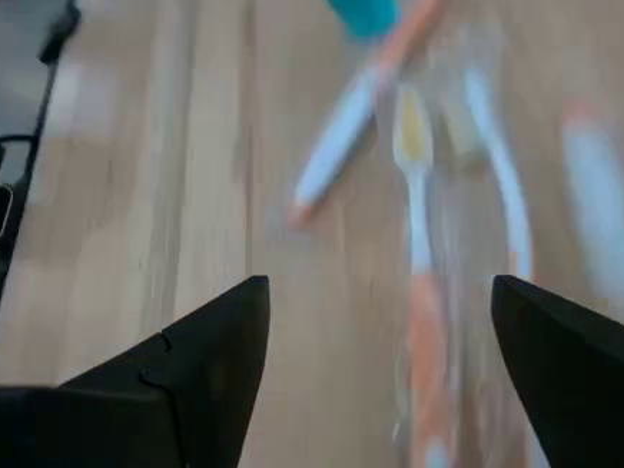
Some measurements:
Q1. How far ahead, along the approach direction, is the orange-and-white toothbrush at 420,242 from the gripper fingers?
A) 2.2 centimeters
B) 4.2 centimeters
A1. B)

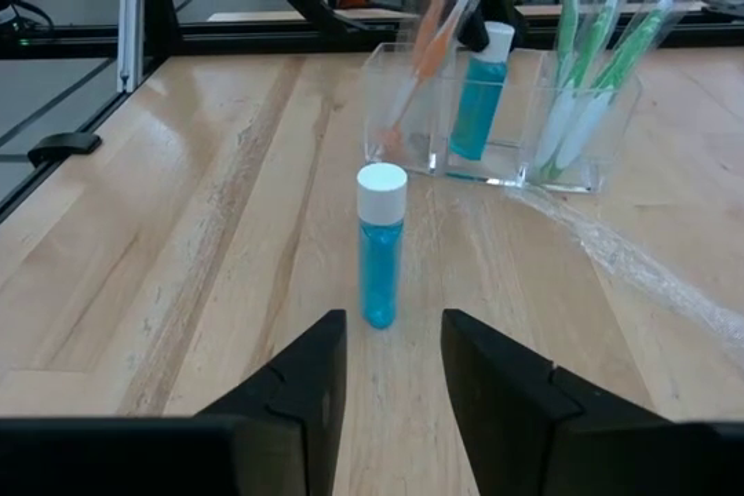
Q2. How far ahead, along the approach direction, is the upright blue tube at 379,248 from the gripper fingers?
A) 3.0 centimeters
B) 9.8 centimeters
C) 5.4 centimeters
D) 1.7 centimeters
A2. B)

